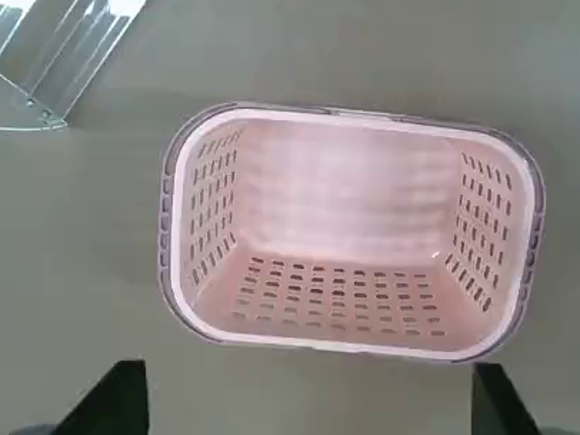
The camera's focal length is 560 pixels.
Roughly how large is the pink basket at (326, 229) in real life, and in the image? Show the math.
Physical size ≈ 29.6 cm
Edges: (161, 215), (535, 247)
Size in the image = sqrt((535 - 161)^2 + (247 - 215)^2) = 375 px
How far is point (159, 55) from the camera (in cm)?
57.6
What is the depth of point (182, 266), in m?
0.450
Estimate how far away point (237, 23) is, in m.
0.571
